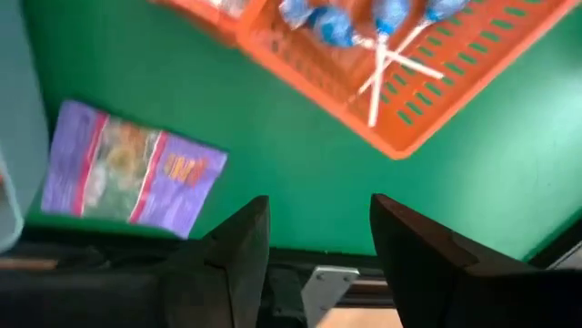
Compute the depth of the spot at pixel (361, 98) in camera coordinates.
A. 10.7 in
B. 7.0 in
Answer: B
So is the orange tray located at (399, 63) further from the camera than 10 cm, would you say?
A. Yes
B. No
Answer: A
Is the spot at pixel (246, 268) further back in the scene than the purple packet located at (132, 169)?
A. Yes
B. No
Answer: B
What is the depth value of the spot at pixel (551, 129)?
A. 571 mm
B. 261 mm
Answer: B
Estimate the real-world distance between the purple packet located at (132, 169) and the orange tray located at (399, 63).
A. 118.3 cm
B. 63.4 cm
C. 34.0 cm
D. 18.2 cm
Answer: D
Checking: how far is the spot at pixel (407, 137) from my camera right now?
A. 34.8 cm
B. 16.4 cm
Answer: B
